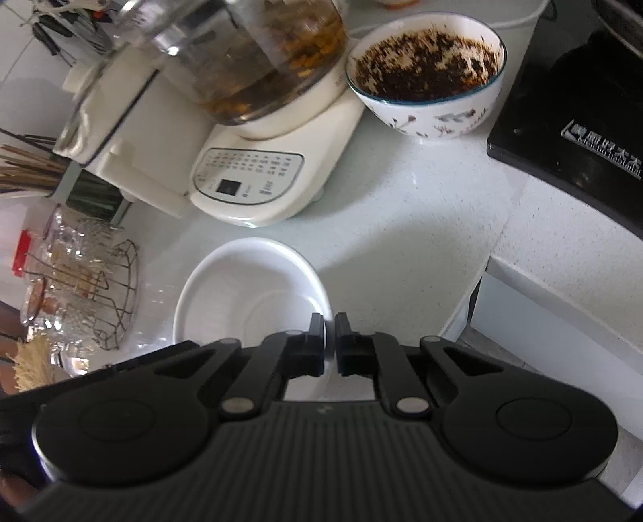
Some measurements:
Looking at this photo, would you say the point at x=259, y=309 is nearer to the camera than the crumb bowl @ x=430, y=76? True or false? True
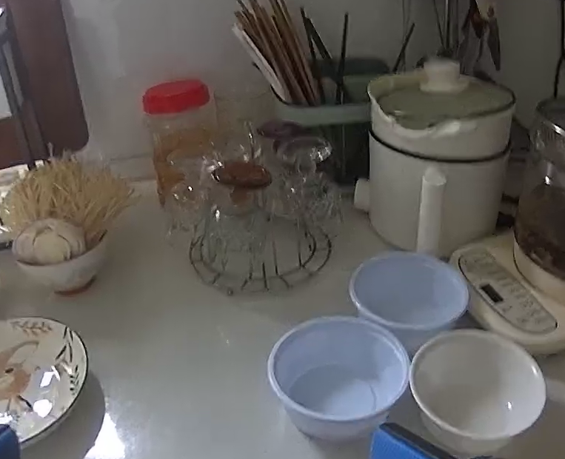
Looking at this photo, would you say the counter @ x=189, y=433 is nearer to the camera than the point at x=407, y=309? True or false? True
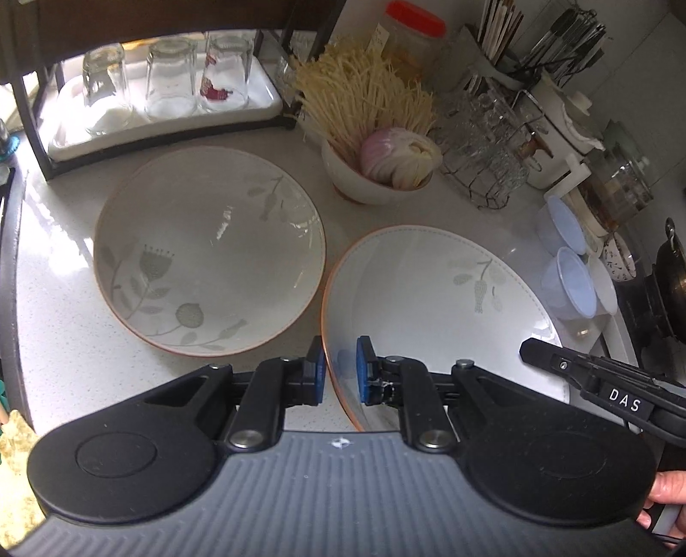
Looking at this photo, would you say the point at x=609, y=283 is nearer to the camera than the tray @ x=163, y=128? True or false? False
